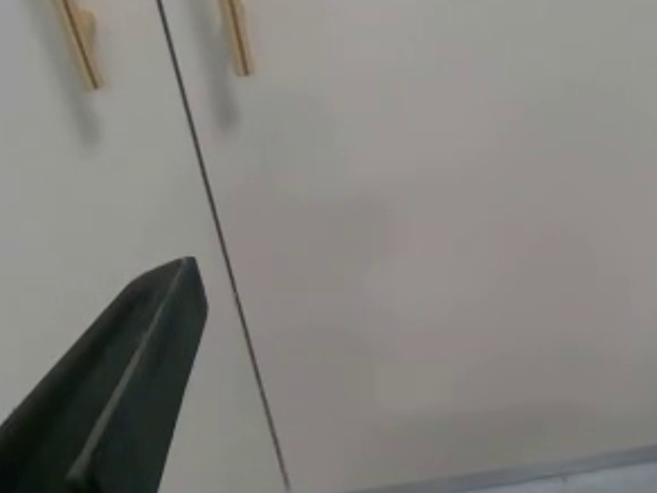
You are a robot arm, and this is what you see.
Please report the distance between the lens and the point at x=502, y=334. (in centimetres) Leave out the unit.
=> 60.0
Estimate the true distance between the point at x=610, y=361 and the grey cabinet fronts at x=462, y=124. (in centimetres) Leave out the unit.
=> 28.7
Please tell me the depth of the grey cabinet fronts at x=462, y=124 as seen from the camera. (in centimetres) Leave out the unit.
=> 47.8
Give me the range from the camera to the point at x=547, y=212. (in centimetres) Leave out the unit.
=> 52.5
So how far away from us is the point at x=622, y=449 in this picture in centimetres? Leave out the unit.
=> 71.6
